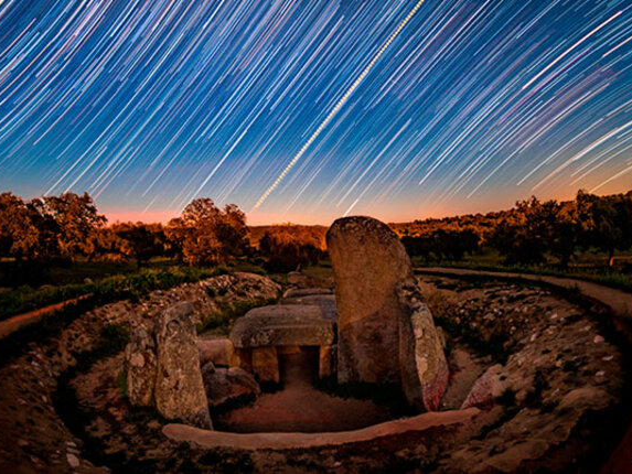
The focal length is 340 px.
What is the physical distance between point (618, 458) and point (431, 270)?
25.5m

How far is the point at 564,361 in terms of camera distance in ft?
24.9

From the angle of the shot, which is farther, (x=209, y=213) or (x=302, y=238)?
(x=302, y=238)

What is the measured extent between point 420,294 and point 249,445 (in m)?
6.54

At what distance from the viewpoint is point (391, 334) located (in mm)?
10693

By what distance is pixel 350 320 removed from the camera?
1103cm

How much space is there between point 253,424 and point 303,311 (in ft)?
16.9

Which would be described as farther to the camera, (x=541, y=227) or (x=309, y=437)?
(x=541, y=227)

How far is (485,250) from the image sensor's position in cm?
6105

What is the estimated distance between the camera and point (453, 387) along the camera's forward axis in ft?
31.2

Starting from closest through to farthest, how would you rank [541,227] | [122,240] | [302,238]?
[541,227], [122,240], [302,238]

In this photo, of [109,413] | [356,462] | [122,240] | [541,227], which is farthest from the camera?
[122,240]

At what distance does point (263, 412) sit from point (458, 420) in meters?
5.08

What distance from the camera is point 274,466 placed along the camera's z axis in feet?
18.5

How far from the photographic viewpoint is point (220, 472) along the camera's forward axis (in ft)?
17.8

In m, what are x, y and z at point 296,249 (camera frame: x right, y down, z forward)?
(-2.78, 1.80, 45.80)

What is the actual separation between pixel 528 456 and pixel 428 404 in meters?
4.26

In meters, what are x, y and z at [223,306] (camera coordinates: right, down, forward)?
(-5.90, 4.47, 21.19)

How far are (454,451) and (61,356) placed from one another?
36.4 feet

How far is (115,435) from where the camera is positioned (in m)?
6.70

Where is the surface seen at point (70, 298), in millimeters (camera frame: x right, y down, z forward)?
(-11225, 2814, 14961)

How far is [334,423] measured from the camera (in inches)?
339
